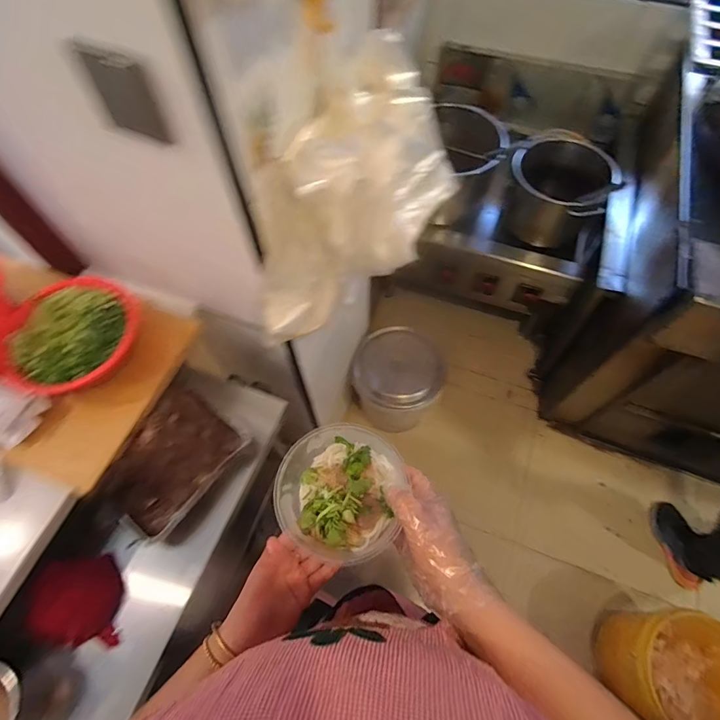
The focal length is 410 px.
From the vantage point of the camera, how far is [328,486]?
464mm

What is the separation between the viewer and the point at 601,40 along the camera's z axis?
1385 millimetres

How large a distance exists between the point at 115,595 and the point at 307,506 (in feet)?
1.387

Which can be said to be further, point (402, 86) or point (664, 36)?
point (664, 36)

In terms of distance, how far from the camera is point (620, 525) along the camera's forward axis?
1367 mm

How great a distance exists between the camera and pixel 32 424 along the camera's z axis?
604mm

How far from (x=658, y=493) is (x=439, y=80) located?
5.567 feet

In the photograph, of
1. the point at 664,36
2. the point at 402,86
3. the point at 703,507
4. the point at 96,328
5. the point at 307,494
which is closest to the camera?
the point at 307,494

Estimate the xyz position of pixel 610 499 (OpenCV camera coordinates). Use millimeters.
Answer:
(856, 478, 1408)

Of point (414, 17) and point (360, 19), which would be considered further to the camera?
point (414, 17)

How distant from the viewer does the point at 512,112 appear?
5.102 feet

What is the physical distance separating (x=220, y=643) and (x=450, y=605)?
223 millimetres

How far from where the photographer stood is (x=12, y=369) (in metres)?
0.611

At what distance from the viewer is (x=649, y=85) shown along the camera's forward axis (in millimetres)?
1352

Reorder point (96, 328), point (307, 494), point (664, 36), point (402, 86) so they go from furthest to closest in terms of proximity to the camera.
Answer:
point (664, 36), point (96, 328), point (402, 86), point (307, 494)

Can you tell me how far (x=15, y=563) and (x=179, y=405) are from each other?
0.997 feet

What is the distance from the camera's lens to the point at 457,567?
39.6cm

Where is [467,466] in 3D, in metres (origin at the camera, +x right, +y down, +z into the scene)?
(0.388, 0.386, 1.494)

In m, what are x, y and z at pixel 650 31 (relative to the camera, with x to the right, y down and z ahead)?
(0.909, -1.028, 1.287)

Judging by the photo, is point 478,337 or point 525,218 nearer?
point 525,218

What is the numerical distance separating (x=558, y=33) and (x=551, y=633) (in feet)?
6.435

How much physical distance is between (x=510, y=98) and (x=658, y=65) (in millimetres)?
451

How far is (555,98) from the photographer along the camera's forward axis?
147.3 cm
